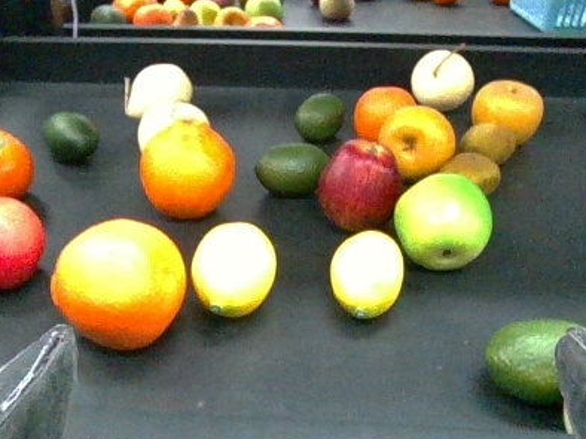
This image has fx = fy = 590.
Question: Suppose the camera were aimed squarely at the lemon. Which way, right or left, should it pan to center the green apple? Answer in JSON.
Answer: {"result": "right"}

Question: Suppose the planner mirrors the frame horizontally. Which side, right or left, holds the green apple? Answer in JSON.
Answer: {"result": "left"}

